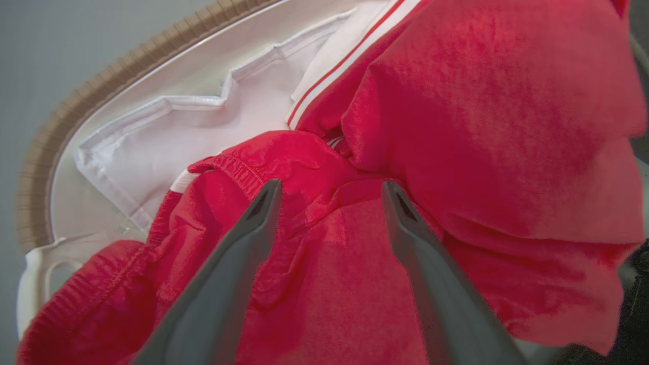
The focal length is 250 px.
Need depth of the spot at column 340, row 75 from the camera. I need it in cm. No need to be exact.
18 centimeters
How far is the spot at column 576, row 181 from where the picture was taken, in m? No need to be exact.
0.10 meters
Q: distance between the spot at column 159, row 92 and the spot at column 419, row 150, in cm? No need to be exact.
16 centimeters
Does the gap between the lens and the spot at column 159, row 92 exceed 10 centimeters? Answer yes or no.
yes
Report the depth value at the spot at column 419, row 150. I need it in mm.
147 millimeters
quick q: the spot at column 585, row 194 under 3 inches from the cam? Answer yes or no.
no
